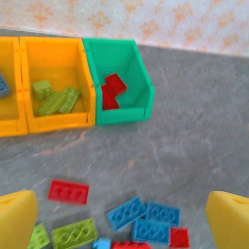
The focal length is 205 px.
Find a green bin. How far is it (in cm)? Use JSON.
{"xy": [124, 114], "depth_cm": 41.1}
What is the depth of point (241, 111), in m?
0.570
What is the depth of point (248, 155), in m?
0.505
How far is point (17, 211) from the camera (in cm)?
7.7
